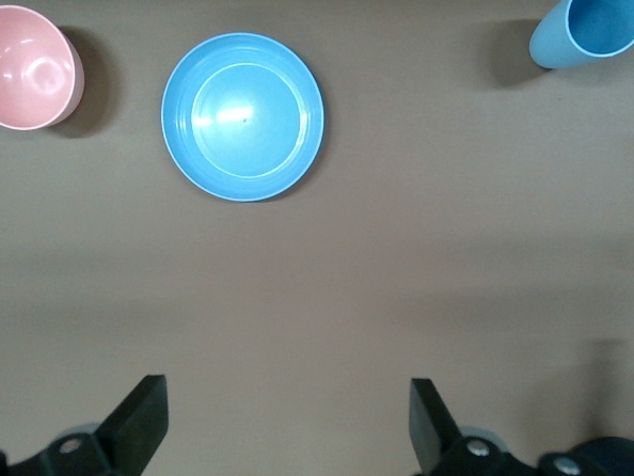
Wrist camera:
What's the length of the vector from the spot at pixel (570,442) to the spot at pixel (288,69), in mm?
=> around 640 millimeters
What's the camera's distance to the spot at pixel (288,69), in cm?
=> around 49.7 centimeters
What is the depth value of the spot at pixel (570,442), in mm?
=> around 582 millimeters
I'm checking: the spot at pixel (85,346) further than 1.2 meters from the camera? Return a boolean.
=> false
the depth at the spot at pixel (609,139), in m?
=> around 0.508 meters
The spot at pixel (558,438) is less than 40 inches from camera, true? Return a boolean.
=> true
